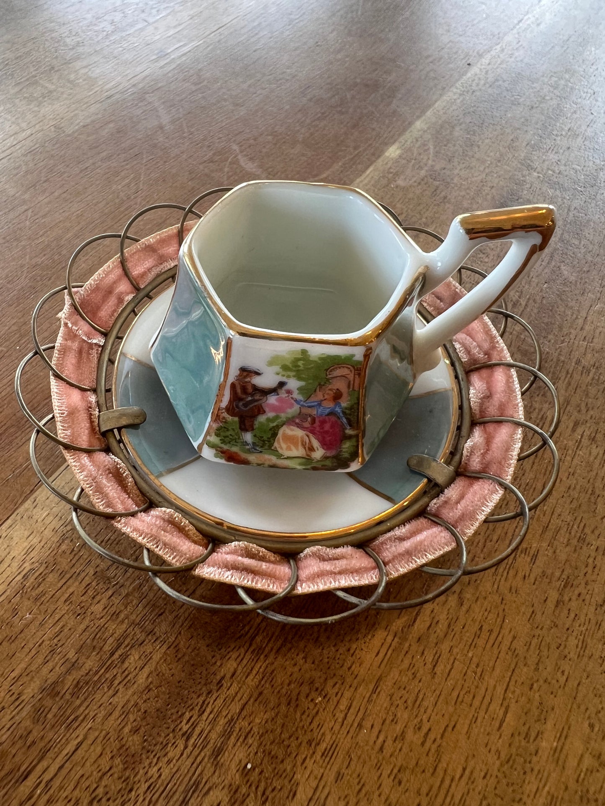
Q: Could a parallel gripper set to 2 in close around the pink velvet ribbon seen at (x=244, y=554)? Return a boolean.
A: False
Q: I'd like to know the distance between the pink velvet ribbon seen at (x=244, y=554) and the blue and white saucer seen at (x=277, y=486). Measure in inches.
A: 0.8
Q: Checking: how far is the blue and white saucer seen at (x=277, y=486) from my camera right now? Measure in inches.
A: 7.8
